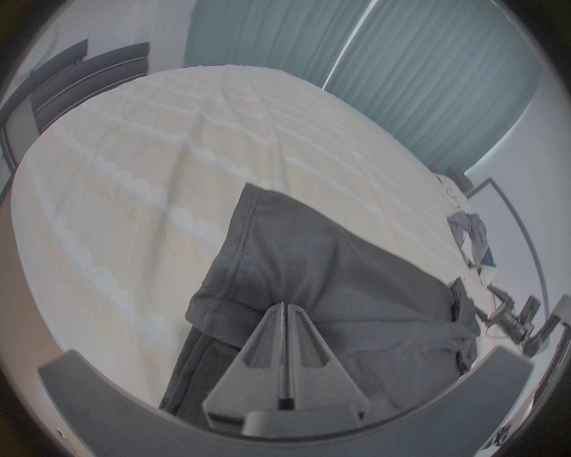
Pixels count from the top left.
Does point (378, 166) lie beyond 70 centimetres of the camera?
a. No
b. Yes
a
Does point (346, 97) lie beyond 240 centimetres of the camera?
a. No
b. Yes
a
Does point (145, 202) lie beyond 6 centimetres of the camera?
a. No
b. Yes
b
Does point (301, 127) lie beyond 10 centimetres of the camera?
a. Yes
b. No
a
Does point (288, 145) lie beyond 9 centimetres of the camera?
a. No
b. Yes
b
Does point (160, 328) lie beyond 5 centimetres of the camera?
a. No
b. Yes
b
